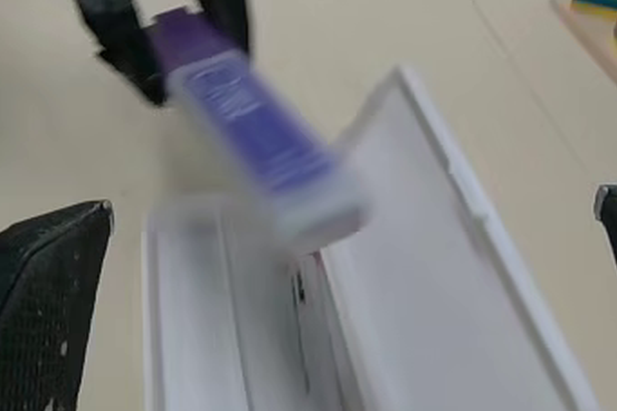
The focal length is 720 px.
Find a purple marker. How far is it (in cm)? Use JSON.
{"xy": [304, 191], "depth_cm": 19.2}
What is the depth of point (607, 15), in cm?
55.5
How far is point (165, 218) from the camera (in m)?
0.372
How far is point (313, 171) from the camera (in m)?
0.196
